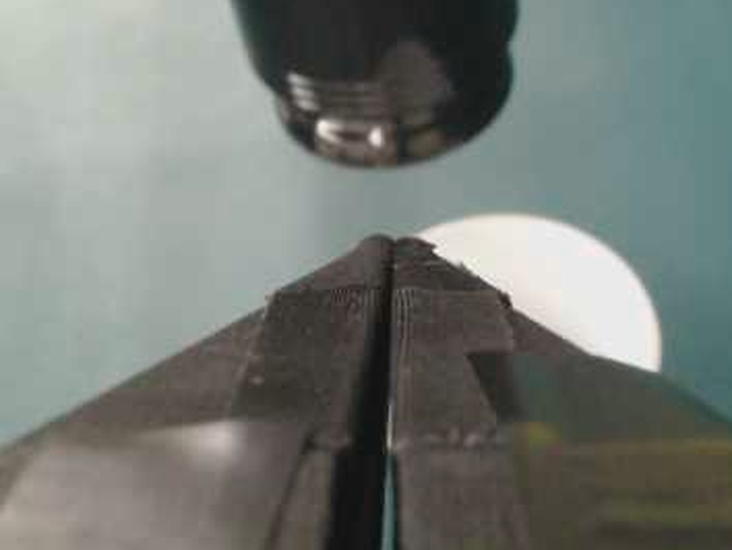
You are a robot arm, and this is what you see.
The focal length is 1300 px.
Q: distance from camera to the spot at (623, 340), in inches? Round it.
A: It's roughly 13 inches from the lens.
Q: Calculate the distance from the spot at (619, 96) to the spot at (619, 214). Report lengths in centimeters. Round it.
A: That's roughly 5 centimeters.
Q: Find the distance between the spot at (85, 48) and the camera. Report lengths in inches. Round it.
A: Approximately 21 inches.
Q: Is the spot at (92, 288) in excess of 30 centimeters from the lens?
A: Yes
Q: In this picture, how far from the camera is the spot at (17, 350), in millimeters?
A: 434 millimeters or so.
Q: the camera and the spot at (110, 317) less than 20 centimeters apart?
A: No
